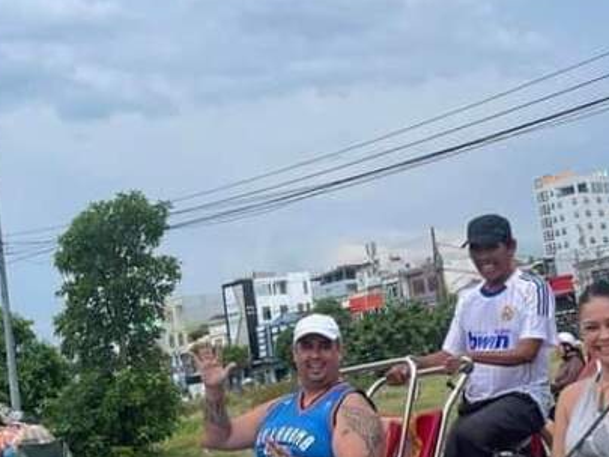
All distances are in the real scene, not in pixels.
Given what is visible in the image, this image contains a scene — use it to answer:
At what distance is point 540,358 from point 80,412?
59.4ft

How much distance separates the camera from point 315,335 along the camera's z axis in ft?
18.0

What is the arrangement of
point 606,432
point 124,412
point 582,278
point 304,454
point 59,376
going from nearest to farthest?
point 606,432 → point 304,454 → point 124,412 → point 59,376 → point 582,278

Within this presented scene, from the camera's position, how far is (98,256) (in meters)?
23.4

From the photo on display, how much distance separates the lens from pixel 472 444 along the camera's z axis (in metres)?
5.56

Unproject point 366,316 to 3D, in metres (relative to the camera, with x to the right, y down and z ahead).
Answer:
(2.03, 2.90, 43.27)

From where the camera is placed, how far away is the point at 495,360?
5601 millimetres

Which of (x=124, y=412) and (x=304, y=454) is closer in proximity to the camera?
(x=304, y=454)

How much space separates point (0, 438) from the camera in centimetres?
1856

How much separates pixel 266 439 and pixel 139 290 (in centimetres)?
1850

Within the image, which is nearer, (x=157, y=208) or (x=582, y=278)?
(x=157, y=208)

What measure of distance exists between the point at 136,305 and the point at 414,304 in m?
21.6

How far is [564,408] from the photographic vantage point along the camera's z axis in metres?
4.75

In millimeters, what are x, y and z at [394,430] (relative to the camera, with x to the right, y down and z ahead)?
(379, 851, 5527)

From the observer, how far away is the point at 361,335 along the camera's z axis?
4160 centimetres

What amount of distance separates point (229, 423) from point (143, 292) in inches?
713

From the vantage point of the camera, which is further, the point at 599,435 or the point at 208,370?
the point at 208,370

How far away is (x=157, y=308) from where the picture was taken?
2390 cm

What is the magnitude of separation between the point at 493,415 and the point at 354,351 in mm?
34318

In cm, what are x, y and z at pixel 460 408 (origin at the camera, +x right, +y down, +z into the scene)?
(70, 81, 591)

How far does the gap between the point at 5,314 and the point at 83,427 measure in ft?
9.81

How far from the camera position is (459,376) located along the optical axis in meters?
5.45

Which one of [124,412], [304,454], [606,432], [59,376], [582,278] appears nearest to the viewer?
[606,432]
